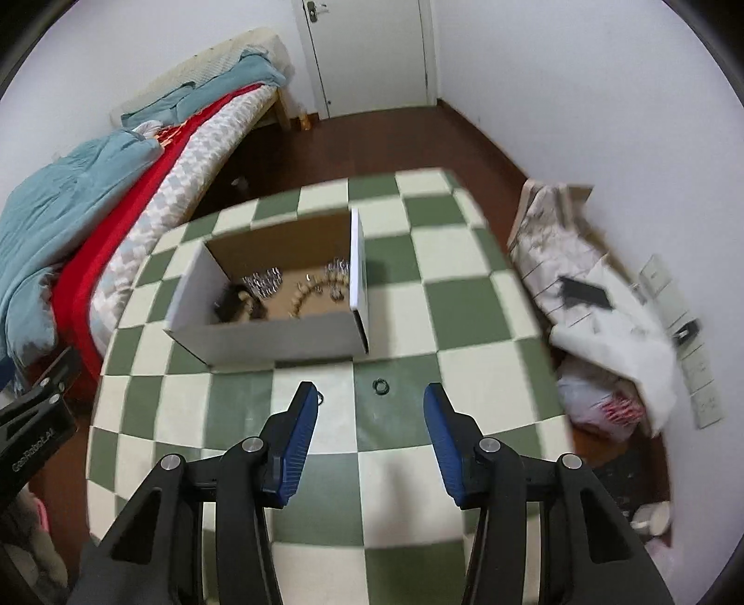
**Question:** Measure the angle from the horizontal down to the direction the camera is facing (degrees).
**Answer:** 54

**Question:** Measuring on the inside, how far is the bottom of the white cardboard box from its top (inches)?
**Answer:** 2.7

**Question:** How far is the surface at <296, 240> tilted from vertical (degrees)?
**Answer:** 4

